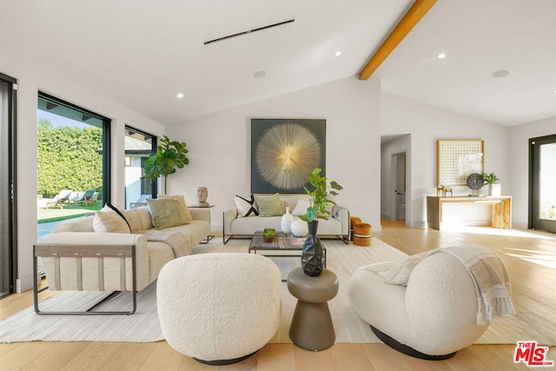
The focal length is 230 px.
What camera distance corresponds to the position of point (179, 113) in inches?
187

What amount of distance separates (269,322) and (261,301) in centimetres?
17

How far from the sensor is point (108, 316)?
1.86m

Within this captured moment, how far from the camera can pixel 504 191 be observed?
19.4 ft

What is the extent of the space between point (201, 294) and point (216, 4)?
2640 mm

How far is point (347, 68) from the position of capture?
15.8 ft

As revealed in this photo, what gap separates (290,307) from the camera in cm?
201

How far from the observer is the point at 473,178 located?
571cm

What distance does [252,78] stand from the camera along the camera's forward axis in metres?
4.11

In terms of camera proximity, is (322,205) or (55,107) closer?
(322,205)

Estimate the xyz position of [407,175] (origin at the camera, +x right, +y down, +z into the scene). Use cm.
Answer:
(335, -27, 604)

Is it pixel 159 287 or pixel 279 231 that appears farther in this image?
pixel 279 231

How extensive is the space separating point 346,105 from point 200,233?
160 inches

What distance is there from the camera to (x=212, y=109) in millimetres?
5020

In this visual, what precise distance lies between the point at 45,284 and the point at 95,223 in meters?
1.10

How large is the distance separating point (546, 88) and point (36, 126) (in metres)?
7.74

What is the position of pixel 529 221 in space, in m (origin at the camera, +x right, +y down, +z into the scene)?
(5.88, 0.83, 5.48)

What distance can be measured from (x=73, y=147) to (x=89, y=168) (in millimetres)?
364

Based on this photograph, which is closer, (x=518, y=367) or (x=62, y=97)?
(x=518, y=367)

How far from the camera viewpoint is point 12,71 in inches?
85.8

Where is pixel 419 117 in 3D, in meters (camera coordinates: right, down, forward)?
(3.55, -1.70, 5.89)

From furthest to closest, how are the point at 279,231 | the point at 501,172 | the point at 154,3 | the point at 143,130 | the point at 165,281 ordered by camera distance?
1. the point at 501,172
2. the point at 143,130
3. the point at 279,231
4. the point at 154,3
5. the point at 165,281

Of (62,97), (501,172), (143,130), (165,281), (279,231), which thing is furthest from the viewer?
(501,172)
